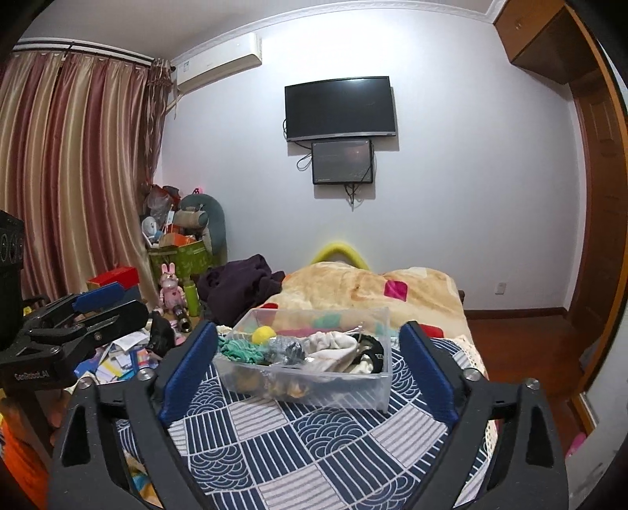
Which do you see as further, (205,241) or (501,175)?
(205,241)

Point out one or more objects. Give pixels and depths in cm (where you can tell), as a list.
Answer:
- navy-and-white patterned cloth [314, 451]: 22.0 cm
- white cloth [333, 345]: 33.0 cm
- beige blanket [364, 286]: 84.4 cm
- yellow ball [263, 334]
- clear plastic bin [376, 392]

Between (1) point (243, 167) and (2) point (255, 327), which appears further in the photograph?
(1) point (243, 167)

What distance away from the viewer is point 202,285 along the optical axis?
1015 mm

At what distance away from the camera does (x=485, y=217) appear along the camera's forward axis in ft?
4.303

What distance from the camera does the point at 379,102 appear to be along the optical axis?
1.263 meters

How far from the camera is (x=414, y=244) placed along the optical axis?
1.528 m

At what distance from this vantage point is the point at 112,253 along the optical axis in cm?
139.7

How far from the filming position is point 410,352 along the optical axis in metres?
0.100

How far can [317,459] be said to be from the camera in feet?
0.682

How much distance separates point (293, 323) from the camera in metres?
0.440

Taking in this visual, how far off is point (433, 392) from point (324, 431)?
238 millimetres

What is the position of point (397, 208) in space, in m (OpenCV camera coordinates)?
(0.593, -0.340, 1.499)

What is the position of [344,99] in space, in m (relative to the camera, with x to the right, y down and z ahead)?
(0.242, -1.053, 1.318)

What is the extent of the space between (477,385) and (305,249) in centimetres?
171.3

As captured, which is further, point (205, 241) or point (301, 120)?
point (205, 241)

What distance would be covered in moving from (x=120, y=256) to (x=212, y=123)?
1.308 m

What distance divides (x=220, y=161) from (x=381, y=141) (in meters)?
1.235
